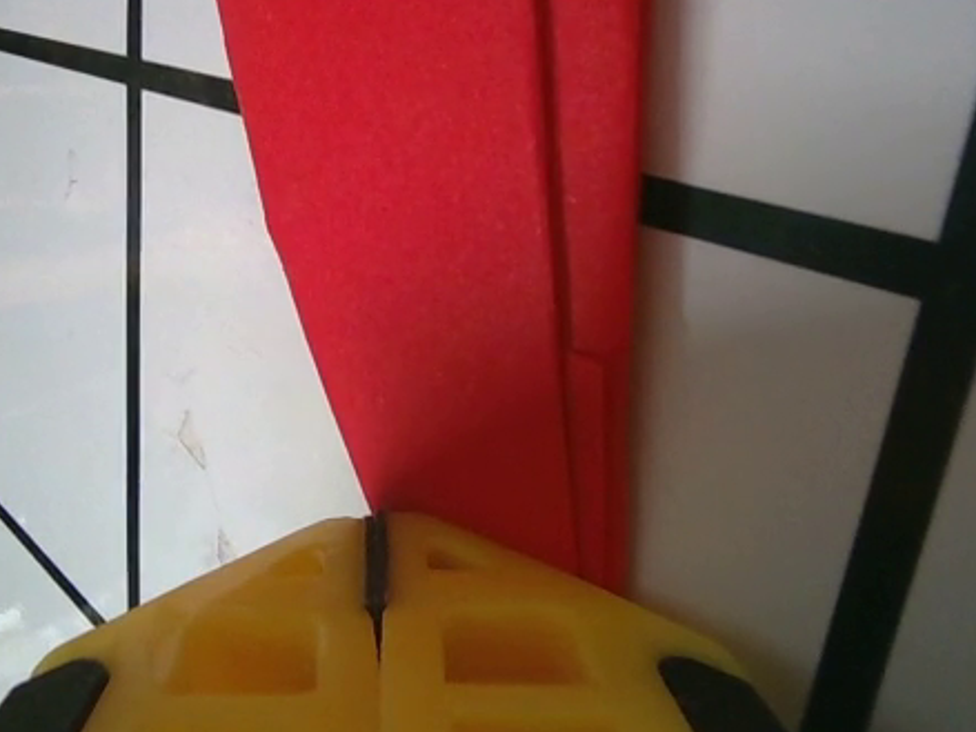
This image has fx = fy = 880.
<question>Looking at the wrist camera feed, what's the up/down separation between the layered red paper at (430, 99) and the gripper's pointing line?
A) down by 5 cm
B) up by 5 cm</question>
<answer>B) up by 5 cm</answer>
